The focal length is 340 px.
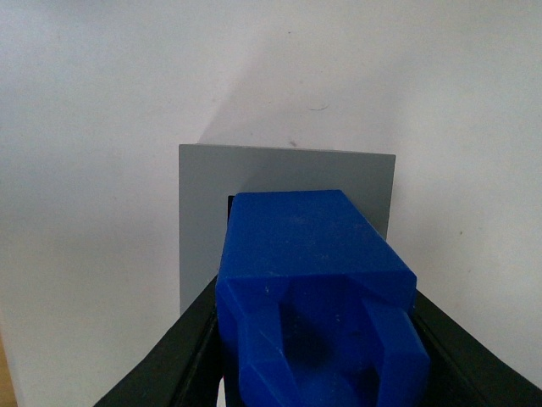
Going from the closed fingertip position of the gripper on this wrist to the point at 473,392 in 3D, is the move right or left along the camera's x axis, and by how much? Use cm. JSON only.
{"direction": "right", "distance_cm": 2.9}

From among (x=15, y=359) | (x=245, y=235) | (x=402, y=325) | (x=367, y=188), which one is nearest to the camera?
(x=402, y=325)

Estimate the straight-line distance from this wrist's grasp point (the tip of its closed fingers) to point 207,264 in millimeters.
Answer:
50

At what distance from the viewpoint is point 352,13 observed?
20.6cm

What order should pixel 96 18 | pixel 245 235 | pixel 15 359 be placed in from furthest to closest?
pixel 15 359 → pixel 96 18 → pixel 245 235

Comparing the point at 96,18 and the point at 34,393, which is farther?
the point at 34,393

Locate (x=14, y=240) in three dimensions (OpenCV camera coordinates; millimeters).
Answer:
(-151, 19, 197)

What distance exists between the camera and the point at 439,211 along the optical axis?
237 mm

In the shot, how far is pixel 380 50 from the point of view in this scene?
0.694 ft

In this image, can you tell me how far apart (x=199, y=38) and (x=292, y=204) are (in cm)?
13.6

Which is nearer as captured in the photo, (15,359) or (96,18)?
(96,18)

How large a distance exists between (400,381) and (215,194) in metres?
0.089

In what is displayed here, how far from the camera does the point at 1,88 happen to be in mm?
184

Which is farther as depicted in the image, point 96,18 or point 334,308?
point 96,18

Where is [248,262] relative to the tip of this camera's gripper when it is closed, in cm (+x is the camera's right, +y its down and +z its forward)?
(-1.3, -1.0, -2.4)

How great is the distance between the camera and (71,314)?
20.9cm

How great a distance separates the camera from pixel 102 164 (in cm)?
19.8

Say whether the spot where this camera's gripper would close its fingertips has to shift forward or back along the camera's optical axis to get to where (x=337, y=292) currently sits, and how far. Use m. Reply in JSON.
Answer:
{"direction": "back", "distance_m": 0.029}

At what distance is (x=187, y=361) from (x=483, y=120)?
0.248 metres

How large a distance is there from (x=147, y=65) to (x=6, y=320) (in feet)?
0.577

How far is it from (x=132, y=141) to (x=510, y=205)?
26.4cm

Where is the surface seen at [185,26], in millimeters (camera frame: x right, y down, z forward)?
(-50, -104, 193)

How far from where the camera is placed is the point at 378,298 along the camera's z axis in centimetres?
7.2

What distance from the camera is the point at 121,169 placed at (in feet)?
0.656

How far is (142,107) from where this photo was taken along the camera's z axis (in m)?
0.196

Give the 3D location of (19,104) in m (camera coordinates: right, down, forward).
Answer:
(-0.141, -0.058, 0.187)

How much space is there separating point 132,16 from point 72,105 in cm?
6.1
